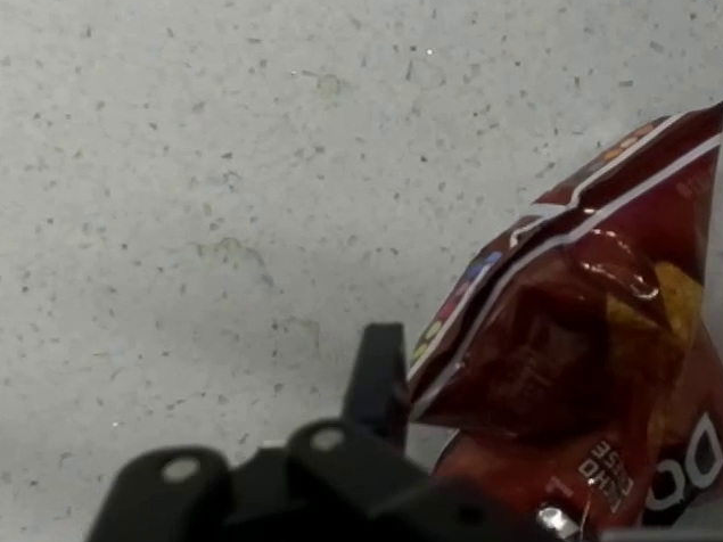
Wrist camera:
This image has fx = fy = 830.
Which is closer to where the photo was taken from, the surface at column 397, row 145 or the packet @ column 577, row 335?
The packet @ column 577, row 335.

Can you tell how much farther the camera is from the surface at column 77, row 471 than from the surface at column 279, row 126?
1.7 inches.

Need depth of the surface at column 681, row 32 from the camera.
9.3 inches.

